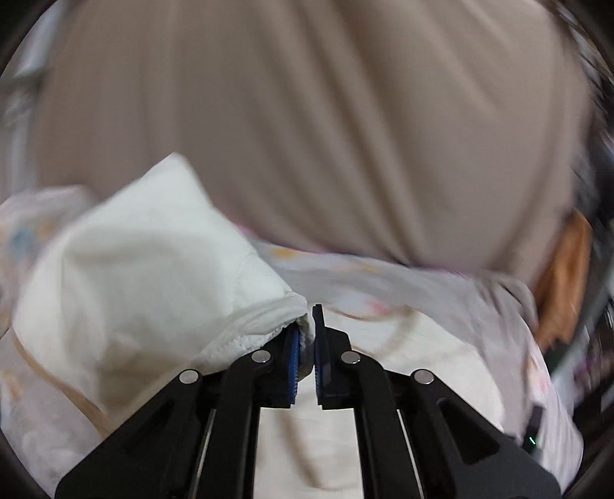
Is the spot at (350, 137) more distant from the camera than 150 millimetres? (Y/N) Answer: Y
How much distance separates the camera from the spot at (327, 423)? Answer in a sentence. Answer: The picture puts the spot at (327, 423) at a depth of 233 millimetres.
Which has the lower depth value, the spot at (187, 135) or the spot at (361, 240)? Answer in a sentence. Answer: Comparing the spot at (187, 135) with the spot at (361, 240), the nearer to the camera is the spot at (187, 135).
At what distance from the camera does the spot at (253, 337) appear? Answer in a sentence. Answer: The spot at (253, 337) lies at roughly 87 millimetres from the camera.
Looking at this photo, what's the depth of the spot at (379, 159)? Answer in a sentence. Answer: Measured from the camera, the spot at (379, 159) is 385 millimetres away.
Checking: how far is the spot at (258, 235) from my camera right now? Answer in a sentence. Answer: The spot at (258, 235) appears at a camera distance of 489 millimetres.
